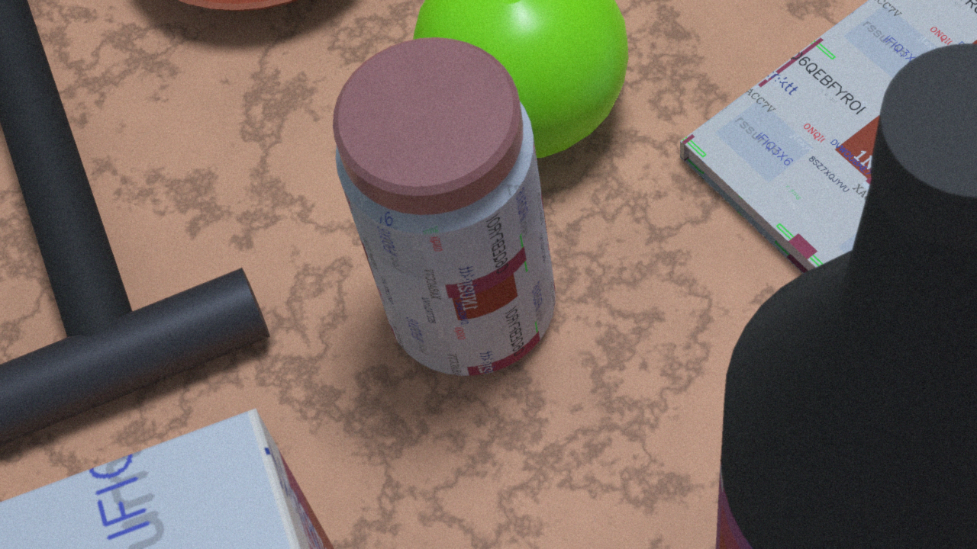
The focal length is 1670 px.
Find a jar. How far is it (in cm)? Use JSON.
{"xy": [447, 203], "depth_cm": 48.8}
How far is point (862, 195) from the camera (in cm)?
59.7
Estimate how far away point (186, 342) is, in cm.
58.6
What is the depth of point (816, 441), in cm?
34.6
